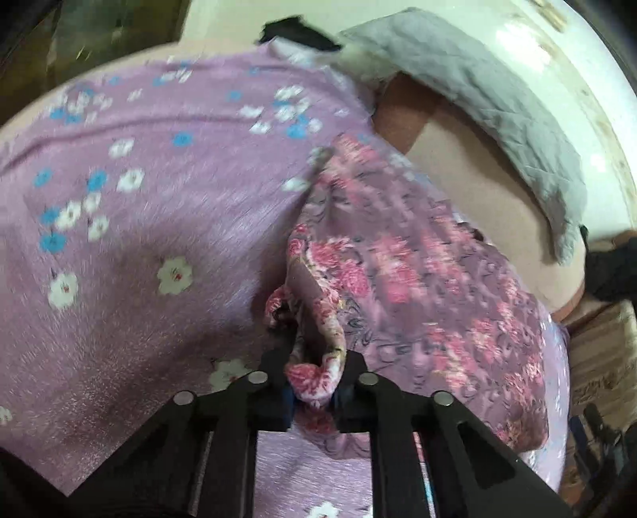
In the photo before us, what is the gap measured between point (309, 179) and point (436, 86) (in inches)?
11.89

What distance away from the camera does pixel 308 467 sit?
10.5cm

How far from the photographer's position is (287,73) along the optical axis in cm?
32.6

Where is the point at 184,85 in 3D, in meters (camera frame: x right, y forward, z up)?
(-0.178, 0.235, 0.252)

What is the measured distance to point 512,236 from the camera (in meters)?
0.399

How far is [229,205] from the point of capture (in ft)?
0.564

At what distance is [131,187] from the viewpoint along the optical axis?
14.1 cm

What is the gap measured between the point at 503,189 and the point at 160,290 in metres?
0.549

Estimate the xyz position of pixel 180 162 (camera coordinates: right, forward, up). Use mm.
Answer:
(-111, 172, 88)

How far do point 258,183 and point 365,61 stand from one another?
1.689ft

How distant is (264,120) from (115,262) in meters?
0.229

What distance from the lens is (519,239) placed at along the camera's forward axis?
1.290ft

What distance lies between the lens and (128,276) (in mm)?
115

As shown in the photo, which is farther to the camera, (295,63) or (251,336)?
(295,63)

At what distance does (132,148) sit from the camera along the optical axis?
0.157 m

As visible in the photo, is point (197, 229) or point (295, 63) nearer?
point (197, 229)

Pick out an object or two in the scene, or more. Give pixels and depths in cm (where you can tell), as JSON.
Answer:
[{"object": "floral garment", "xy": [418, 279]}, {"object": "lilac flowered sheet", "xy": [139, 199], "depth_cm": 14.0}]

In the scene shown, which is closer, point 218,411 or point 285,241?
point 218,411
